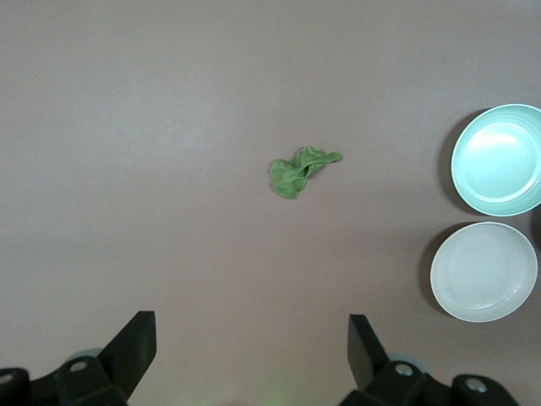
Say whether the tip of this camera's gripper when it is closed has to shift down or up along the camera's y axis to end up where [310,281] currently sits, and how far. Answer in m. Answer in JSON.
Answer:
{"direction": "down", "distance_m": 0.085}

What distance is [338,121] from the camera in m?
0.598

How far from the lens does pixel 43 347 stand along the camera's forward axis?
2.260 feet

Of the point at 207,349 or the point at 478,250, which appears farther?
the point at 207,349

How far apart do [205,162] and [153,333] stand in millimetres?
495

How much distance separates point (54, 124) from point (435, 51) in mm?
711

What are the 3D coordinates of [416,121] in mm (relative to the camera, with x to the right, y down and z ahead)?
(261, -155, 594)

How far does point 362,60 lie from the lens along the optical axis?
580 millimetres

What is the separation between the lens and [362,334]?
12.9 centimetres

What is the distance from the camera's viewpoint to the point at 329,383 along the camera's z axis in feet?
2.244

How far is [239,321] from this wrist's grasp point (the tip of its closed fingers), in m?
0.535

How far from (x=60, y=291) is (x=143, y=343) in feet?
2.183

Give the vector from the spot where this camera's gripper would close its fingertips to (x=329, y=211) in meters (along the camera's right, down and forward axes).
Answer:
(0.117, -0.054, 0.461)

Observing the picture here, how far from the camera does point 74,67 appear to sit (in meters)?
0.595

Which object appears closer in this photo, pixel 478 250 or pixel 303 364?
pixel 478 250

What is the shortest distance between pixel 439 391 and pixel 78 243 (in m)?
0.704

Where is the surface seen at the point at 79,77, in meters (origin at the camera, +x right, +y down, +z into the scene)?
(-0.356, -0.238, 0.597)

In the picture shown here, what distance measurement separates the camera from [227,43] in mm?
581

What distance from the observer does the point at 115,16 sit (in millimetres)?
579

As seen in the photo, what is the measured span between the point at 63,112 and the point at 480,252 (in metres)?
0.833

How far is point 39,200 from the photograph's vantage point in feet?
2.091

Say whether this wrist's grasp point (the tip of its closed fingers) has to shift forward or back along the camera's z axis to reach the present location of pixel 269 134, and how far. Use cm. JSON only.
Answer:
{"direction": "forward", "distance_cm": 44.1}

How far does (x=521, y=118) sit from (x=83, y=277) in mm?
883

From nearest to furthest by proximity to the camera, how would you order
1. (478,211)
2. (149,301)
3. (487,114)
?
(487,114) < (478,211) < (149,301)

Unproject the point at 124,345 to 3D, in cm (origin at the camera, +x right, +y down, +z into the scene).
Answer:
(-5.5, 5.1, 12.0)

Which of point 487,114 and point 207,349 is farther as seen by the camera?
point 207,349

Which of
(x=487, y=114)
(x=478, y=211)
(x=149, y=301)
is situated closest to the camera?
(x=487, y=114)
